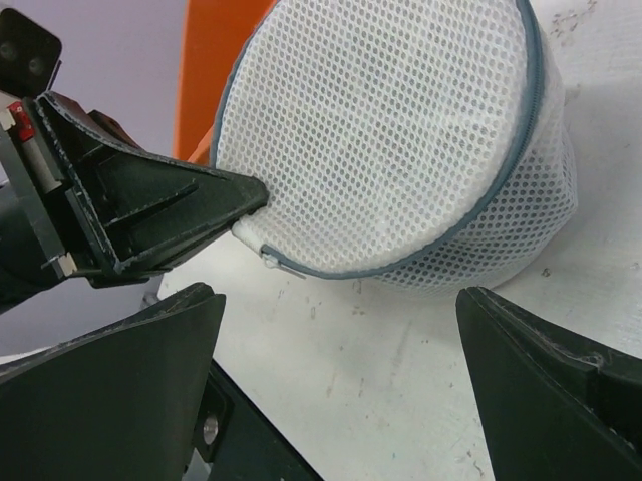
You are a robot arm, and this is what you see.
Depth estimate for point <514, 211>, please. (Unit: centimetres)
Approx. 18.7 cm.
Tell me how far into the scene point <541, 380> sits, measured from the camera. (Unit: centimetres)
Approx. 8.6 cm.
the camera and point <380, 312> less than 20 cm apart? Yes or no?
No.
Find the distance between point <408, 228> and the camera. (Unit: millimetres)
Approx. 180 mm.
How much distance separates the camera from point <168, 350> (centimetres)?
Approx. 10.9 cm.
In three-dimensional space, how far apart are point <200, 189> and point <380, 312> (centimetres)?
Approx. 16.7 cm.
